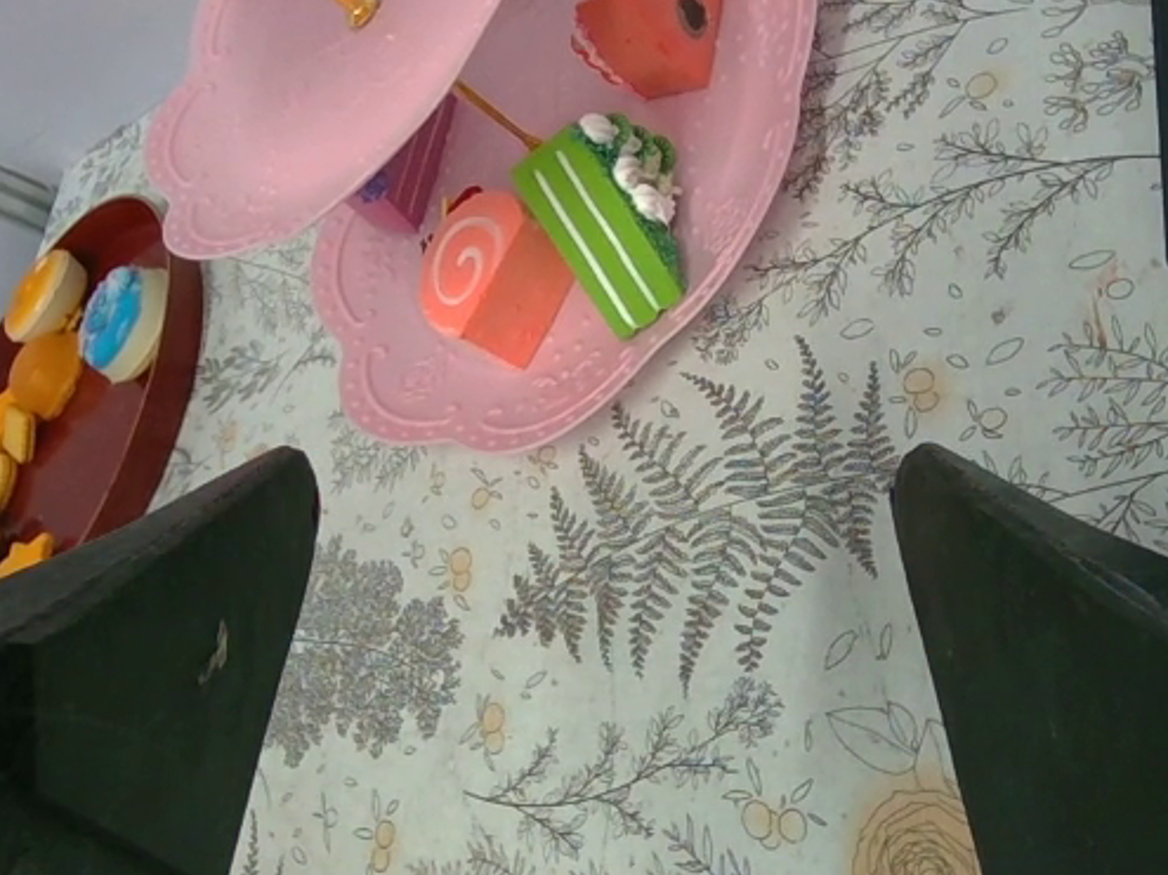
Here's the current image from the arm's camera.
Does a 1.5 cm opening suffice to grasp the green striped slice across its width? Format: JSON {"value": false}
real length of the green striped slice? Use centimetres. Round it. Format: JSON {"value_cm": 7}
